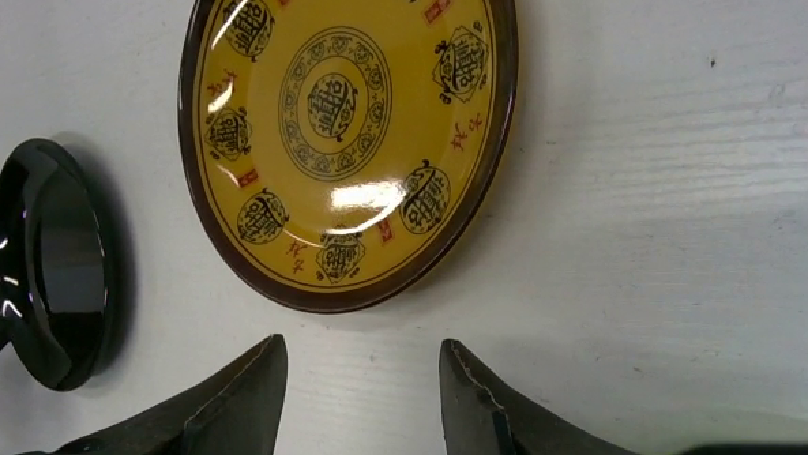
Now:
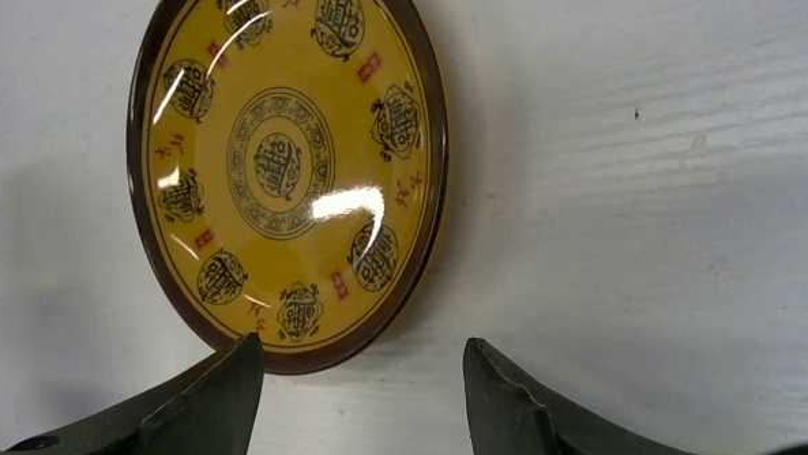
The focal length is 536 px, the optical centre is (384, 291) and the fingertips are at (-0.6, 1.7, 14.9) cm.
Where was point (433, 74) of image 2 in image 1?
[508, 12]
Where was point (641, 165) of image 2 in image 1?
[710, 115]
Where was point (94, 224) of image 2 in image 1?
[135, 162]
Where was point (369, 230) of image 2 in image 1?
[421, 173]
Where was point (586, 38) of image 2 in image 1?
out of view
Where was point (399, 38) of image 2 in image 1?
out of view
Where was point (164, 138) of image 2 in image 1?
[217, 74]
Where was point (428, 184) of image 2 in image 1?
[488, 127]
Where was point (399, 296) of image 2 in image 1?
[444, 242]
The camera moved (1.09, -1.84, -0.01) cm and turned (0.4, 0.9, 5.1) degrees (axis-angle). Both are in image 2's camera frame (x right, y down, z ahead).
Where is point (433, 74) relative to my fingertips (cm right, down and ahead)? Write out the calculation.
Match in image 1: (508, 12)
Lens distortion: small
With the camera's turn undone = (508, 12) rotated by (-0.4, -0.9, -5.1) degrees = (474, 8)
Shift in y = 8 - 74 = -66 px
Pixels from centre = 8 - 291 = -283 px
Depth = (focal length · move down - pixels from centre · move ahead) / shift = (536 · (-1.84) - (-283) · (-0.01)) / (-66) = (-986.24 - 2.83) / (-66) = -989.07 / (-66) = 15.0 cm
Right of the camera = (x - centre x) · depth / focal length = (433 - 384) · 15.0 / 536 = 1.4 cm
Down from the camera = (y - centre y) · depth / focal length = (74 - 291) · 15.0 / 536 = -6.1 cm
From the fingertips = (right, down, depth) - fingertips = (1.4, -6.1, 15.0) - (-0.6, 1.7, 14.9) = (2.0, -7.8, 0.1) cm
Between the fingers? no
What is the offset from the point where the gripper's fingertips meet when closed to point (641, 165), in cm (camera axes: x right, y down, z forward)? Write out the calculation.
Match in image 1: (710, 115)
Lens distortion: small
With the camera's turn undone = (710, 115) rotated by (-0.4, -0.9, -5.1) degrees = (681, 93)
Shift in y = 93 - 165 = -72 px
Pixels from centre = 93 - 291 = -198 px
Depth = (focal length · move down - pixels from centre · move ahead) / shift = (536 · (-1.84) - (-198) · (-0.01)) / (-72) = (-986.24 - 1.98) / (-72) = -988.22 / (-72) = 13.7 cm
Right of the camera = (x - centre x) · depth / focal length = (641 - 384) · 13.7 / 536 = 6.6 cm
Down from the camera = (y - centre y) · depth / focal length = (165 - 291) · 13.7 / 536 = -3.2 cm
From the fingertips = (right, down, depth) - fingertips = (6.6, -3.2, 13.7) - (-0.6, 1.7, 14.9) = (7.2, -4.9, -1.2) cm
Between the fingers? no
